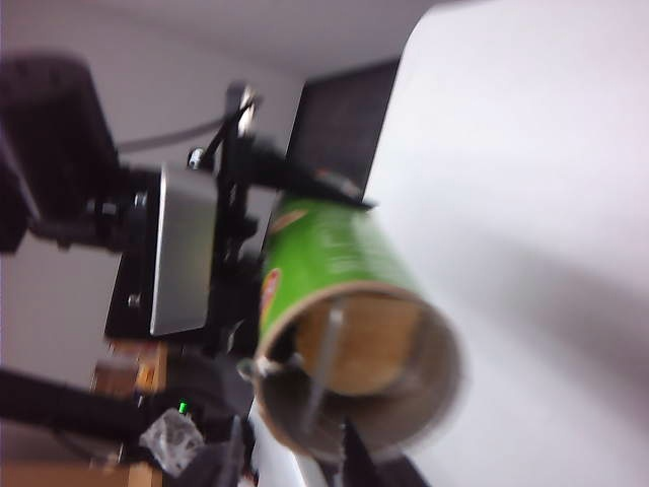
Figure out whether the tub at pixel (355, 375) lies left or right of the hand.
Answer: That's right.
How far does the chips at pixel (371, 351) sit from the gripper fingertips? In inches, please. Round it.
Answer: About 3 inches.
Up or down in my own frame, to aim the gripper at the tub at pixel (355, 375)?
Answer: You'd move down.
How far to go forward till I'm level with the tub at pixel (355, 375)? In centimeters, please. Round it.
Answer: About 6 centimeters.
